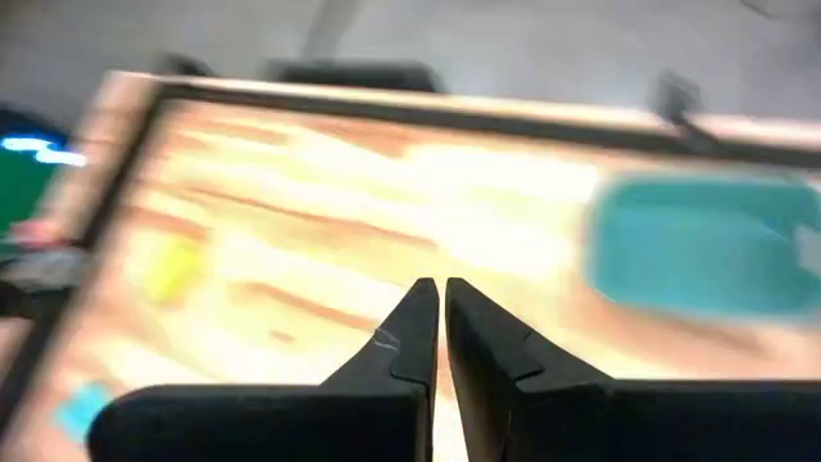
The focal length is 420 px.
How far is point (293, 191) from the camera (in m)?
0.525
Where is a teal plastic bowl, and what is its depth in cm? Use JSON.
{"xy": [697, 256], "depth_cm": 34.7}
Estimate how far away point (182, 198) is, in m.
0.594
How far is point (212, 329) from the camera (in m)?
0.506
